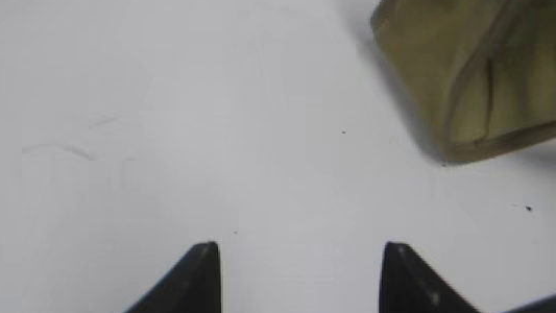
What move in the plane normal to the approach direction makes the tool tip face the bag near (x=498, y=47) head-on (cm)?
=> 12.9cm right, then 1.5cm up.
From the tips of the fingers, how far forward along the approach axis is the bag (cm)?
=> 23.2cm.
